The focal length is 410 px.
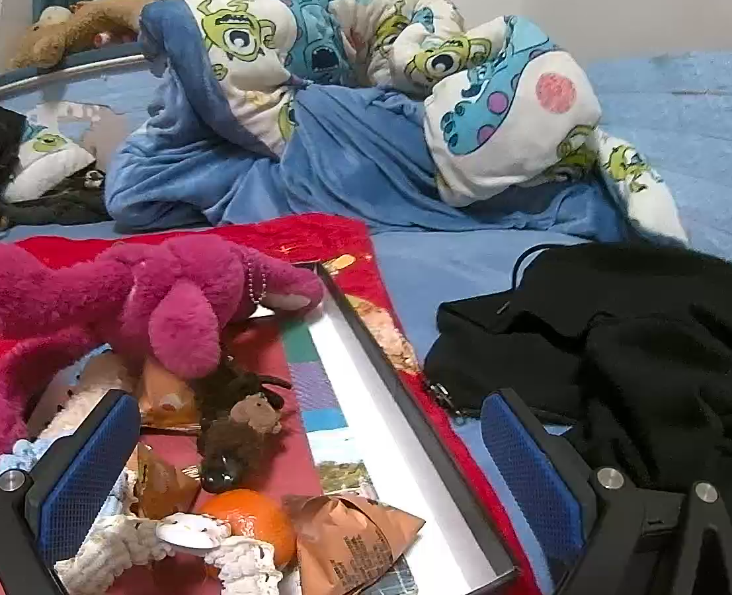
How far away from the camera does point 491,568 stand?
115 millimetres

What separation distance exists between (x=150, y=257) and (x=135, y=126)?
120.3 centimetres

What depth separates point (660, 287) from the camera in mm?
250

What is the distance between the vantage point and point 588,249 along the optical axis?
343 mm

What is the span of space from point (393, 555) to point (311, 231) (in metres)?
0.52

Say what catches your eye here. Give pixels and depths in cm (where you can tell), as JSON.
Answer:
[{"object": "magenta plush bear", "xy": [154, 301], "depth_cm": 17.3}, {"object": "shallow black-rimmed tray", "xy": [397, 393], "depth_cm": 20.3}, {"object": "crumpled blue cartoon duvet", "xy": [346, 88]}, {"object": "small brown plush", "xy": [240, 427], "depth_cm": 16.1}, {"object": "white crocheted band", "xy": [179, 584]}]

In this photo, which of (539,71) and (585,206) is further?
(585,206)

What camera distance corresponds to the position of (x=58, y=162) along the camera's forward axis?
938 mm

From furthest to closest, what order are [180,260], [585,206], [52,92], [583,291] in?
[52,92]
[585,206]
[583,291]
[180,260]

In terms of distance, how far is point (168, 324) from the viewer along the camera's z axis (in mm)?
163

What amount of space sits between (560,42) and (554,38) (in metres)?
0.04

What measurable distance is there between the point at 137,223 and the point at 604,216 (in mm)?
889

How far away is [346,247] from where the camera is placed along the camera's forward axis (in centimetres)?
53.0

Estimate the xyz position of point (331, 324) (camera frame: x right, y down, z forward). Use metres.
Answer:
(-0.026, 0.020, 0.309)

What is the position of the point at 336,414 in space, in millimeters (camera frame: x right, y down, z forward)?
(-15, 65, 220)

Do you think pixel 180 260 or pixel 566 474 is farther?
pixel 180 260

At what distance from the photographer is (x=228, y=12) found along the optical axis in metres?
0.64

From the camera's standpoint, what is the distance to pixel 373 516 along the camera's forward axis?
0.12m
